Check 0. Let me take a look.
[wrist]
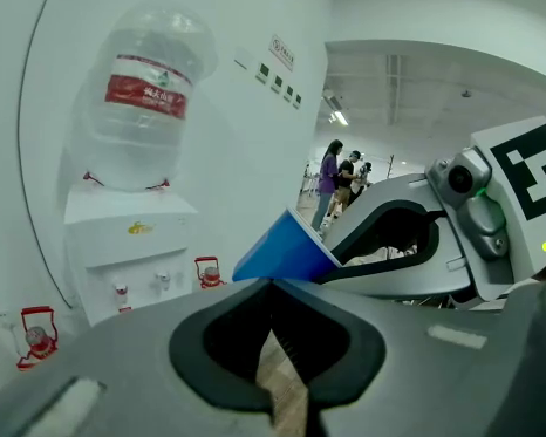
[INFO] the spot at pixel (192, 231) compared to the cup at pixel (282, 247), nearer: The cup at pixel (282, 247).
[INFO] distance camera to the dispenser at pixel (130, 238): 30.3 centimetres.
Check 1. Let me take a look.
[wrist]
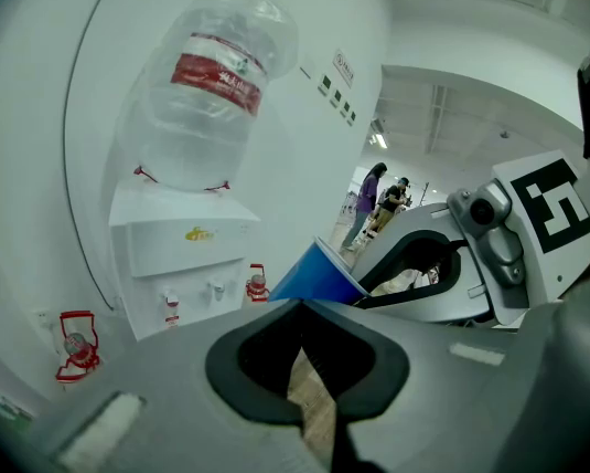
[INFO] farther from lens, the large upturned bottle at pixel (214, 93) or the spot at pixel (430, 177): The spot at pixel (430, 177).
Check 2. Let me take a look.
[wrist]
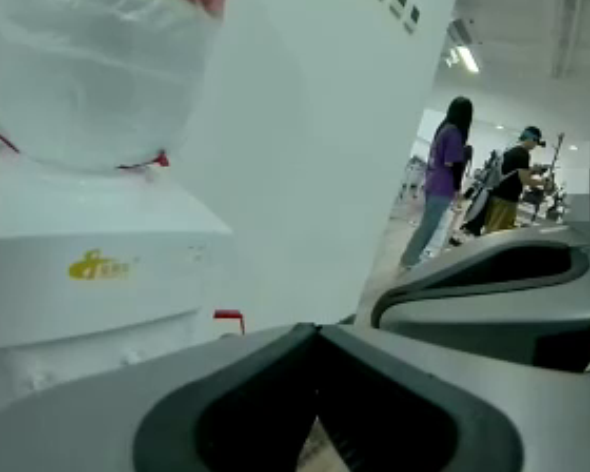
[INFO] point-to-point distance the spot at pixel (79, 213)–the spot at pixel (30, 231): 4.8 centimetres.
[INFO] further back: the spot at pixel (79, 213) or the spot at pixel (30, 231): The spot at pixel (79, 213).
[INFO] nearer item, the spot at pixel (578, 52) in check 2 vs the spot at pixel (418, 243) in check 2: The spot at pixel (418, 243) in check 2.
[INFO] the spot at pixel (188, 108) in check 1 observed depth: 19.2 centimetres.
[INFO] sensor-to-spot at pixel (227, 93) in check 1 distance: 21.0 centimetres.
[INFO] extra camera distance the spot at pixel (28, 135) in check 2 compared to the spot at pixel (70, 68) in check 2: 3.4 centimetres.
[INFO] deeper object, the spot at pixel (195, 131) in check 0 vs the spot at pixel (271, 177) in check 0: The spot at pixel (271, 177) in check 0.
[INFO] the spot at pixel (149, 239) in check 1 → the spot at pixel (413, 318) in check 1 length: 32.8 centimetres.
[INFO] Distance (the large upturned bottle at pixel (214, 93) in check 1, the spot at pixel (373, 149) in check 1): 597.6 centimetres.
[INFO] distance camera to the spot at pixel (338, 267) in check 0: 11.5 centimetres.
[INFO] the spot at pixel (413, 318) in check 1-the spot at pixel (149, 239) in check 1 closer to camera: The spot at pixel (413, 318) in check 1.
